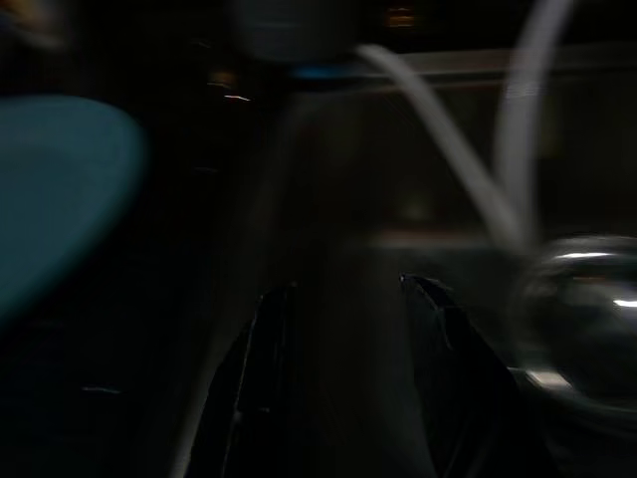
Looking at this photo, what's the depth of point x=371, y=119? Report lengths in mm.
Looks like 338 mm.

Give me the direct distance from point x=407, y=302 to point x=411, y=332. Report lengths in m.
It's about 0.011 m.

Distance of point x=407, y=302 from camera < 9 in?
yes

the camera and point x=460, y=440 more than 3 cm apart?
yes

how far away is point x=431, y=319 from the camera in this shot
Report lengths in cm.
It's about 9.0 cm away.

